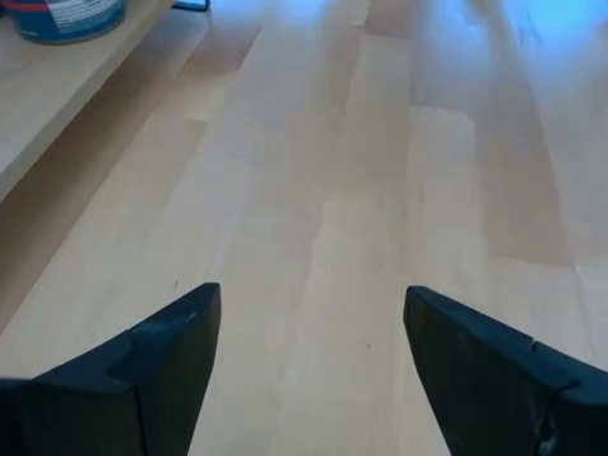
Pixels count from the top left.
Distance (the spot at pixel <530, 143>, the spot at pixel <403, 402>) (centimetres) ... 20.0
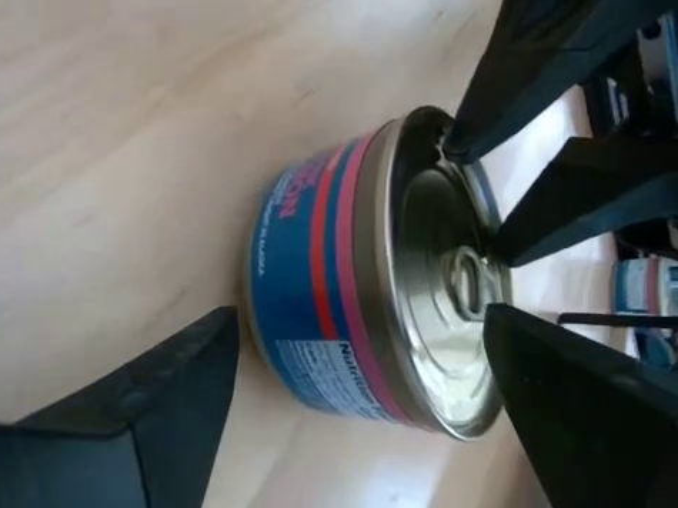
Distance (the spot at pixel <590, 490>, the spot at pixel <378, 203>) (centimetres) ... 6.4
